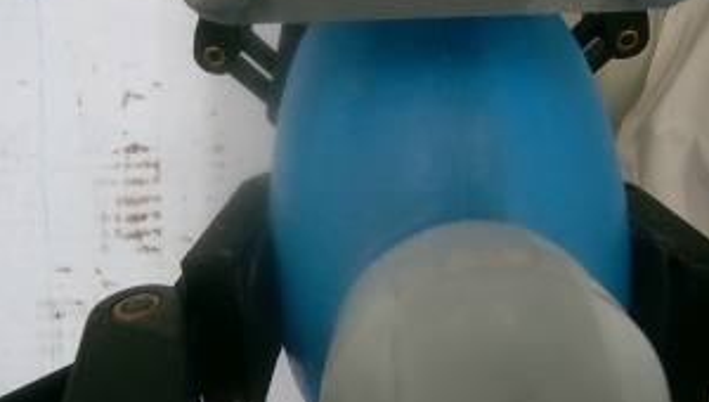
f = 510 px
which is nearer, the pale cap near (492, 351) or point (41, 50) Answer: the pale cap near (492, 351)
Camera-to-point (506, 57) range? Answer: around 7.6 centimetres
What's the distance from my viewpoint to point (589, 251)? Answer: around 7.7 centimetres
